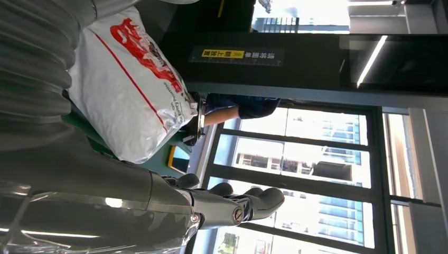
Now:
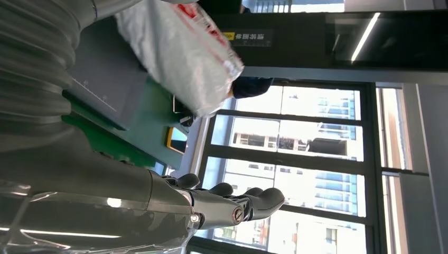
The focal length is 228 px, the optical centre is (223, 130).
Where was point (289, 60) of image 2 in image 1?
[301, 81]
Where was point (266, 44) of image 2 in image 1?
[276, 63]
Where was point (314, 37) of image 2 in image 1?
[327, 58]
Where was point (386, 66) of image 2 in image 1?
[407, 90]
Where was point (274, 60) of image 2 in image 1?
[285, 80]
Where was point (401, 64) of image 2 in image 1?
[423, 89]
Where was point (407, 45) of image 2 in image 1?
[428, 69]
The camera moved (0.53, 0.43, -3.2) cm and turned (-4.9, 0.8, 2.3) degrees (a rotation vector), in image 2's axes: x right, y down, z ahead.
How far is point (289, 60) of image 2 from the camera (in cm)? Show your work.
In image 1: (301, 81)
Lens distortion: small
With the camera's turn undone = (301, 81) rotated by (4.9, -0.8, -2.3) degrees = (297, 57)
Disparity in x = 297 - 289 = 8 px, too small to triangulate
Depth by eye ≈ 46.6 cm
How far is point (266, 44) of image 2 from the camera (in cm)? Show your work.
In image 1: (276, 63)
Lens distortion: small
With the camera's turn undone = (276, 63) rotated by (4.9, -0.8, -2.3) degrees = (271, 39)
Disparity in x = 271 - 266 = 5 px, too small to triangulate
Depth by eye ≈ 49.3 cm
